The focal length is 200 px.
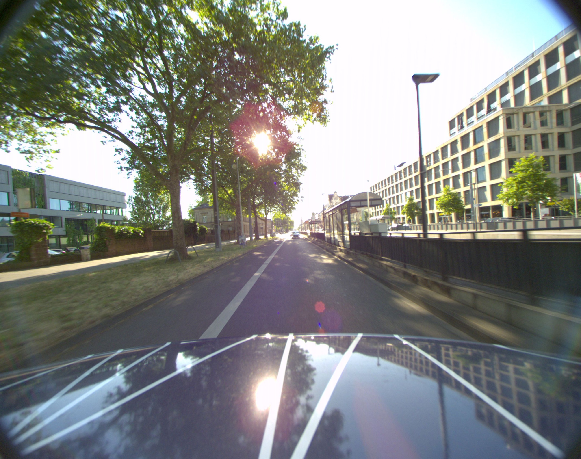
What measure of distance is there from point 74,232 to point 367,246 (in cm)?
6462

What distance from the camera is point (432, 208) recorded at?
5245 cm

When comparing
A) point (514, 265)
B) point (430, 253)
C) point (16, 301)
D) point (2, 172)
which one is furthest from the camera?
point (2, 172)

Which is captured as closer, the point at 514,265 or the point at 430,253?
the point at 514,265

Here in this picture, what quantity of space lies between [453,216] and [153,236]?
56186mm

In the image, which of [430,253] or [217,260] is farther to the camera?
[217,260]

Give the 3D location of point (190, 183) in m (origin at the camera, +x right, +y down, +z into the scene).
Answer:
(-13.44, -6.40, 27.12)

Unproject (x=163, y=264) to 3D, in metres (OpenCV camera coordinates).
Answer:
(-6.81, 1.76, 10.84)

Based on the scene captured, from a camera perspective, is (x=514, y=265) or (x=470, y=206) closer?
(x=514, y=265)

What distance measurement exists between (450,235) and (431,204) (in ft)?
138

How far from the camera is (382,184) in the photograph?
7917 cm

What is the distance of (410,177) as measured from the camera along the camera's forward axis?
199 feet

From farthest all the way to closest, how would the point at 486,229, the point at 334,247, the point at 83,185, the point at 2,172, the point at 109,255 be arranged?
the point at 83,185
the point at 2,172
the point at 486,229
the point at 109,255
the point at 334,247

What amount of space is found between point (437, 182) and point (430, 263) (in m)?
57.8

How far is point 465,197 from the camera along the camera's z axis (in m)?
42.2

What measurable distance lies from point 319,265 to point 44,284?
10.9 meters

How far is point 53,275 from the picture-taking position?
9815 mm

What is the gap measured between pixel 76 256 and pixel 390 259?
65.0 ft

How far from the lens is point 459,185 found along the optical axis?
43.6m

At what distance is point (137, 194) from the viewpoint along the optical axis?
40685 mm

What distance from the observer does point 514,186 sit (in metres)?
25.0

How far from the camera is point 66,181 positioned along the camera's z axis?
4543cm

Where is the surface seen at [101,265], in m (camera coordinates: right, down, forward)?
(-11.85, 2.10, 12.70)
